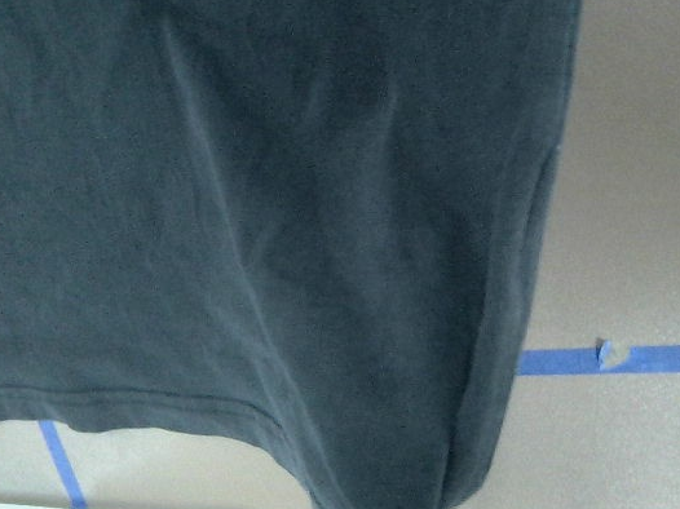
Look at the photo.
Q1. What's the depth to the spot at pixel (300, 246)? (in inches) Roughly is fine. Write numbers in words.
A1. Eight inches

Q2. Is the spot at pixel (166, 209) or is the spot at pixel (661, 344) the farther one from the camera?
A2. The spot at pixel (166, 209)

Q3. Between the spot at pixel (162, 340) and the spot at pixel (643, 507), what's the distance? (in inches) Roughly is fine. Write numbers in words.
A3. Eight inches

Q4. How far away from the viewer does the spot at pixel (264, 102) sit? (in inches) Roughly is fine. Write numbers in words.
A4. Eight inches

